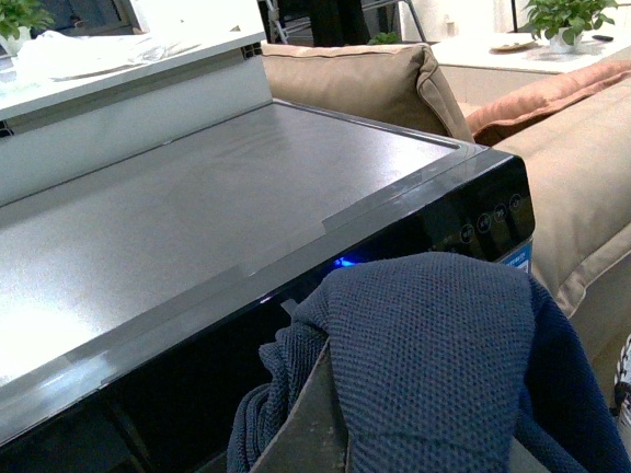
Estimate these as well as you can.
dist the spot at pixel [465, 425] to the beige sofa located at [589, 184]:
688 mm
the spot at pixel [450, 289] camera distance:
76 mm
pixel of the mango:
Not found
